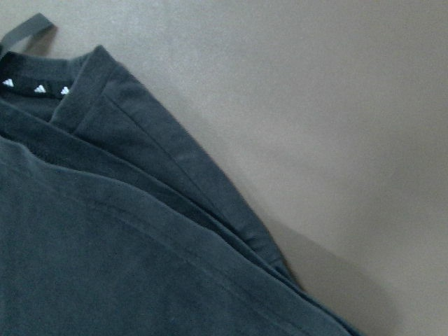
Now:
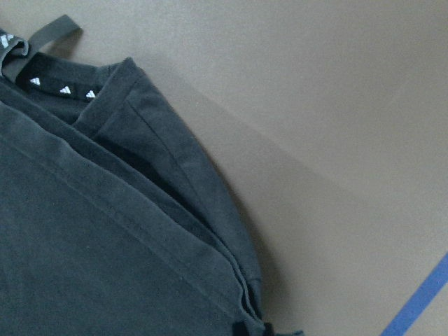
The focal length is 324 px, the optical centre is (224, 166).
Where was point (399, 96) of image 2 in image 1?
out of view
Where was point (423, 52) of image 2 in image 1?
out of view
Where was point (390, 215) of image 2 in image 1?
out of view
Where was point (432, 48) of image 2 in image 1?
out of view
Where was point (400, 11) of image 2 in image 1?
out of view
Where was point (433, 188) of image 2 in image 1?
out of view
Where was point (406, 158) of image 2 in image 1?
out of view
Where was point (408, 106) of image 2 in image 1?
out of view
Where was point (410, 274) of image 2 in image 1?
out of view
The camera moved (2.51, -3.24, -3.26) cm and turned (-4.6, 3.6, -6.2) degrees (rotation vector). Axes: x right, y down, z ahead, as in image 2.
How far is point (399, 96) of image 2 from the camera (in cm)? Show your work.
Match in image 1: out of view, so can't triangulate
Depth by eye ≈ 18.5 cm
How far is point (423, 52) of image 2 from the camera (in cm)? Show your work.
Match in image 1: out of view, so can't triangulate
Depth by eye ≈ 18.3 cm
